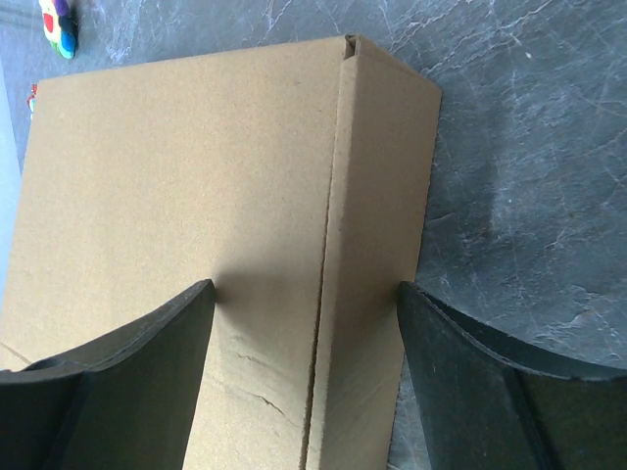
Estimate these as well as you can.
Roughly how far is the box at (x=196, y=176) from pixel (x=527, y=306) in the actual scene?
132 millimeters
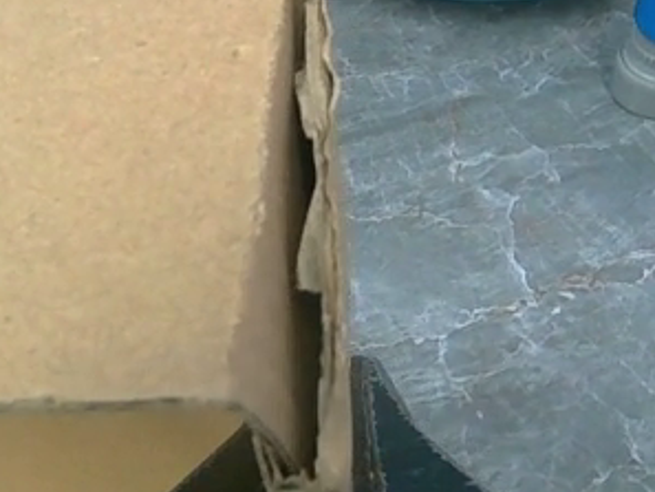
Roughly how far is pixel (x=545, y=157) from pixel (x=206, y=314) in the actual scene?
255 millimeters
